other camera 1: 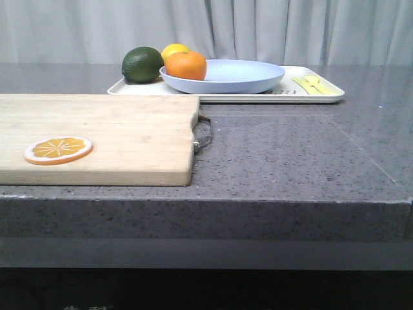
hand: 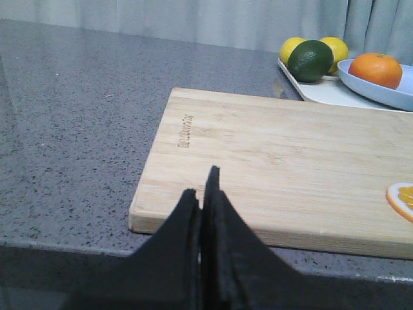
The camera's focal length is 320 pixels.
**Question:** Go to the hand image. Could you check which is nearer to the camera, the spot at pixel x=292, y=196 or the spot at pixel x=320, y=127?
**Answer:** the spot at pixel x=292, y=196

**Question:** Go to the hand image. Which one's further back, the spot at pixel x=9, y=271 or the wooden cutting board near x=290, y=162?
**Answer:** the wooden cutting board near x=290, y=162

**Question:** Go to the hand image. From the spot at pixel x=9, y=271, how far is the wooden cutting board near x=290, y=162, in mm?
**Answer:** 214 mm

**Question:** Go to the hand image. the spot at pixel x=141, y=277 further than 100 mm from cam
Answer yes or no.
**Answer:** no

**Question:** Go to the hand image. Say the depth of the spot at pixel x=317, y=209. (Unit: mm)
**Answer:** 217 mm

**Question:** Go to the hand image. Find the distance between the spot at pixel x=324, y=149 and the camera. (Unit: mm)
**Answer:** 296 mm

